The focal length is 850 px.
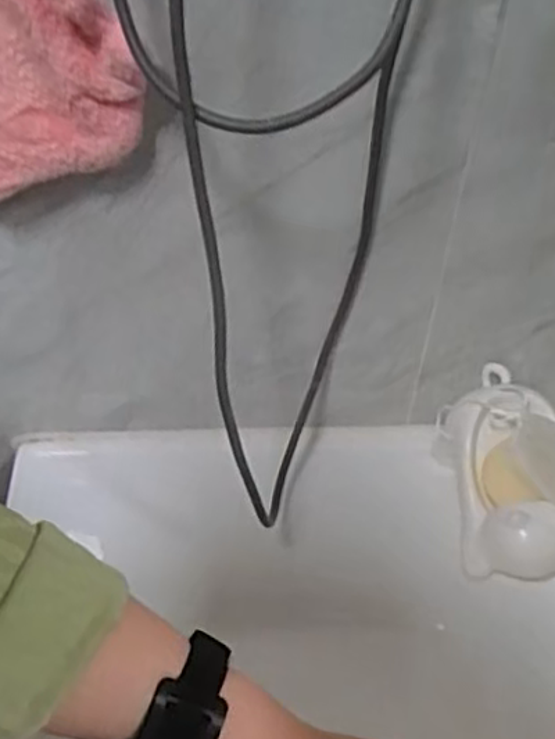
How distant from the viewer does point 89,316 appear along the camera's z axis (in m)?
0.638

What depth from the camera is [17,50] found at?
19.25 inches

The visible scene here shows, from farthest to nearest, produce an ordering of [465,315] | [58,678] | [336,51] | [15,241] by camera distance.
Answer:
1. [465,315]
2. [15,241]
3. [336,51]
4. [58,678]

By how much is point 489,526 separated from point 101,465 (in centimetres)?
30.5

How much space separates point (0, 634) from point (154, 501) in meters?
0.307

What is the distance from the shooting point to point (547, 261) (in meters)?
0.638

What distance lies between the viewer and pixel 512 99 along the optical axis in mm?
554

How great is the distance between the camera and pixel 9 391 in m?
0.677

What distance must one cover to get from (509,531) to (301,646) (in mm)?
173

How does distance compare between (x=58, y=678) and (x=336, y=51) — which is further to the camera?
(x=336, y=51)

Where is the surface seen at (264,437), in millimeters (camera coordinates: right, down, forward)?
(-12, 61, 732)

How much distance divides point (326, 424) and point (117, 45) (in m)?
0.356

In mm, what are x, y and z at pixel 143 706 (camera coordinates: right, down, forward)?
(-64, 159, 385)

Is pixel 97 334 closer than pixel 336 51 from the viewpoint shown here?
No

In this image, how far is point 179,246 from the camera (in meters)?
0.593

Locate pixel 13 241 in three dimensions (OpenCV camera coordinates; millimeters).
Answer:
(-177, -82, 591)

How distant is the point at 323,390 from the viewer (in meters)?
0.706

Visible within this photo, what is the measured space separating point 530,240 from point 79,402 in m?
0.363

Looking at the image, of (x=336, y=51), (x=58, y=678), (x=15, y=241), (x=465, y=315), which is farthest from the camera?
(x=465, y=315)

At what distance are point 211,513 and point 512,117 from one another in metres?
0.347

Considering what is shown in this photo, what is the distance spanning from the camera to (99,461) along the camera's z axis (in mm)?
684

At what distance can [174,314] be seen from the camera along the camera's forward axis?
0.636 meters

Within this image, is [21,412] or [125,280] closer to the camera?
[125,280]
